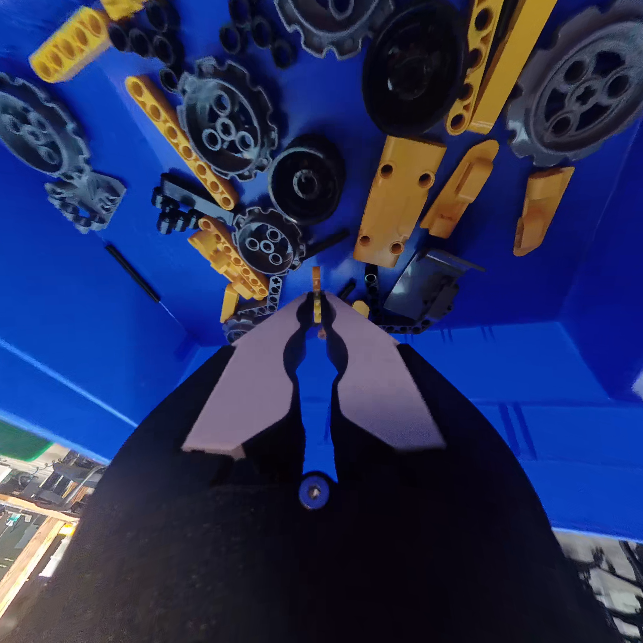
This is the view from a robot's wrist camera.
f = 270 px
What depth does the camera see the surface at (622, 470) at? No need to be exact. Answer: 11 cm.
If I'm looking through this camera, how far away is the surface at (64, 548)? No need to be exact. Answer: 348 cm.
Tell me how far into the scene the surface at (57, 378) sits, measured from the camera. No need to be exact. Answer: 15 cm.
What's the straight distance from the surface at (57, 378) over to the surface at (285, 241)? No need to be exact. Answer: 15 cm.
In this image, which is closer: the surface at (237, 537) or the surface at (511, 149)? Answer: The surface at (237, 537).
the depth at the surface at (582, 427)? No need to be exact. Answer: 12 cm.
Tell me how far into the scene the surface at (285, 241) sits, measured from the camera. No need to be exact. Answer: 15 cm.
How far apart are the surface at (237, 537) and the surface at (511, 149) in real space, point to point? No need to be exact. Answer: 15 cm.
